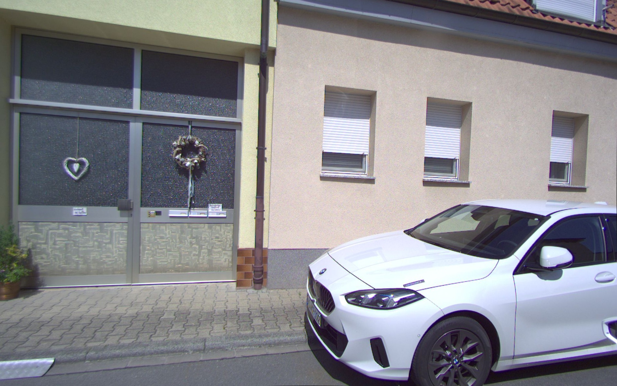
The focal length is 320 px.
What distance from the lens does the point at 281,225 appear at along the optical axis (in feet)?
15.0

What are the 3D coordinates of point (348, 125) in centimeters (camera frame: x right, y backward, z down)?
(61, -507, -108)

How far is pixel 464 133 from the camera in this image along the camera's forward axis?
5.37 meters

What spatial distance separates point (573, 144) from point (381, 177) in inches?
161

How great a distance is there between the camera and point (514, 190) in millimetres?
5559

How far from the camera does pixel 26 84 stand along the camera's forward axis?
432cm

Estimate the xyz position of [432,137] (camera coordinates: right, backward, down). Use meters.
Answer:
(2.07, -5.41, -0.95)

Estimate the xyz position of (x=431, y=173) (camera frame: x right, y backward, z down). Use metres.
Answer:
(2.06, -5.41, -0.35)

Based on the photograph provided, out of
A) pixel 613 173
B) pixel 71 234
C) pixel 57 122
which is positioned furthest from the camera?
pixel 613 173

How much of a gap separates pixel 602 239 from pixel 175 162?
4830mm

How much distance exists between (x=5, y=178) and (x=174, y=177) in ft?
6.65

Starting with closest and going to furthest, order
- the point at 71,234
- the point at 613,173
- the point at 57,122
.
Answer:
1. the point at 71,234
2. the point at 57,122
3. the point at 613,173

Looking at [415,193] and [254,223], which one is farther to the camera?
[415,193]

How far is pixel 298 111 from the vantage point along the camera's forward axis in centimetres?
461

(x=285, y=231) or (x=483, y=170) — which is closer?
(x=285, y=231)

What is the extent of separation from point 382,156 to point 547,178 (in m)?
3.66

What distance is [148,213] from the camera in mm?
4510

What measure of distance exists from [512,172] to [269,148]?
4209mm

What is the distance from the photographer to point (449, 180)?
519cm

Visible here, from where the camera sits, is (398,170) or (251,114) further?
(398,170)

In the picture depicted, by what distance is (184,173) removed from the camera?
4.58m

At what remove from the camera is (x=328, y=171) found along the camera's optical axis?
5.02 m

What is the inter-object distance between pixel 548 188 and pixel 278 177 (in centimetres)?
489
